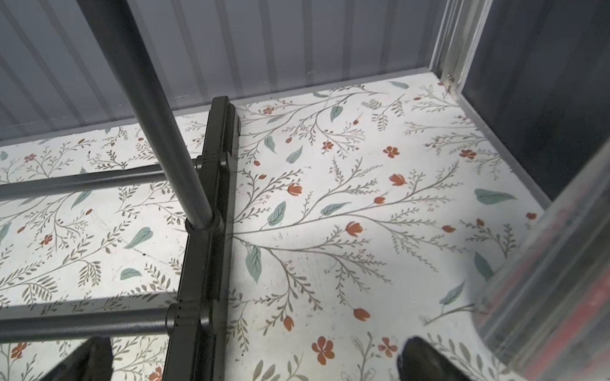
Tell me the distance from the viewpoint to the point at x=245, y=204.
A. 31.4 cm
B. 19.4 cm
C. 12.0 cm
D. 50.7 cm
A
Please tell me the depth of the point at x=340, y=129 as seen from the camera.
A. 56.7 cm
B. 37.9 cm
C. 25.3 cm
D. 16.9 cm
B
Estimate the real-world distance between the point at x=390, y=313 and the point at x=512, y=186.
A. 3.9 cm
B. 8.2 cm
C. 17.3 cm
C
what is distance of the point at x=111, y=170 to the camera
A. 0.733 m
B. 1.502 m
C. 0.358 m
C
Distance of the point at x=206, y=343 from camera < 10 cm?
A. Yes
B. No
B
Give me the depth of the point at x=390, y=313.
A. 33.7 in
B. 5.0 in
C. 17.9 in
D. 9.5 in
D
